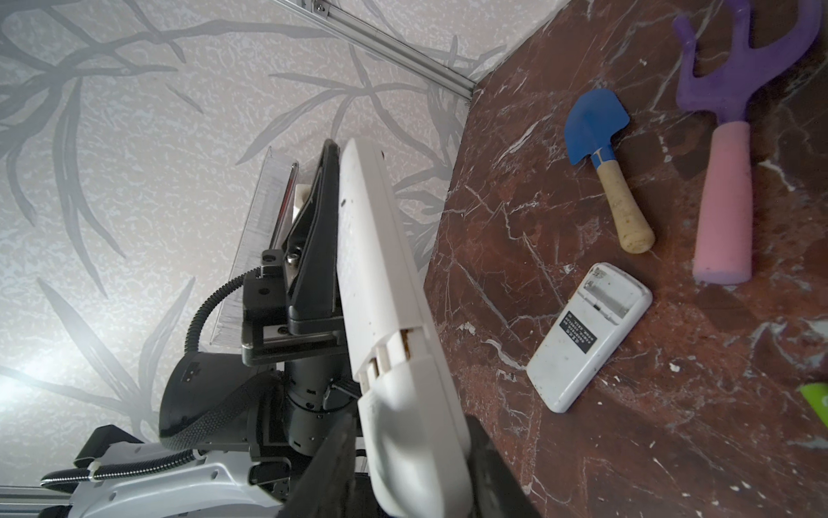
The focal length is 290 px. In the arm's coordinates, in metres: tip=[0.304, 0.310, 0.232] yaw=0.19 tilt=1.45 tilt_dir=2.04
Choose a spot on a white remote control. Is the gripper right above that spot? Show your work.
White remote control: pixel (385, 292)
Going straight down, the gripper lands at: (399, 428)
Error right in the image ≈ 0.028 m (measured in the arm's xy plane; from this camera angle, the point appears left of the landing spot)
Error up in the image ≈ 0.027 m
Image right, in the arm's axes = (cos(yaw), sin(yaw)) = (cos(0.19), sin(0.19)) = (0.982, 0.189)
Image up, in the arm's axes = (-sin(yaw), cos(yaw)) = (-0.189, 0.982)
Move = error right · image right + error up · image up = 0.028 · (0.982, 0.189) + 0.027 · (-0.189, 0.982) = (0.022, 0.032) m
New position = tip + move = (0.304, 0.310) + (0.022, 0.032) = (0.326, 0.342) m
Length of the move = √(0.022² + 0.032²) = 0.039 m
Lined up (within 0.02 m)? 0.039 ≥ 0.02, so no
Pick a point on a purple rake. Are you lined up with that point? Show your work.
Purple rake: pixel (734, 67)
Going straight down, the gripper lands at: (399, 428)
Error right in the image ≈ 0.142 m
Error up in the image ≈ 0.210 m
Image right, in the arm's axes = (cos(yaw), sin(yaw)) = (cos(0.19), sin(0.19)) = (0.982, 0.189)
Image up, in the arm's axes = (-sin(yaw), cos(yaw)) = (-0.189, 0.982)
Move = error right · image right + error up · image up = 0.142 · (0.982, 0.189) + 0.210 · (-0.189, 0.982) = (0.100, 0.233) m
New position = tip + move = (0.304, 0.310) + (0.100, 0.233) = (0.404, 0.543) m
Length of the move = √(0.100² + 0.233²) = 0.254 m
Lined up (within 0.02 m)? 0.254 ≥ 0.02, so no
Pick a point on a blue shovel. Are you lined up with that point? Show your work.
Blue shovel: pixel (595, 125)
Going straight down, the gripper lands at: (399, 428)
Error right in the image ≈ 0.067 m
Error up in the image ≈ 0.285 m
Image right, in the arm's axes = (cos(yaw), sin(yaw)) = (cos(0.19), sin(0.19)) = (0.982, 0.189)
Image up, in the arm's axes = (-sin(yaw), cos(yaw)) = (-0.189, 0.982)
Move = error right · image right + error up · image up = 0.067 · (0.982, 0.189) + 0.285 · (-0.189, 0.982) = (0.012, 0.293) m
New position = tip + move = (0.304, 0.310) + (0.012, 0.293) = (0.316, 0.603) m
Length of the move = √(0.012² + 0.293²) = 0.293 m
Lined up (within 0.02 m)? 0.293 ≥ 0.02, so no
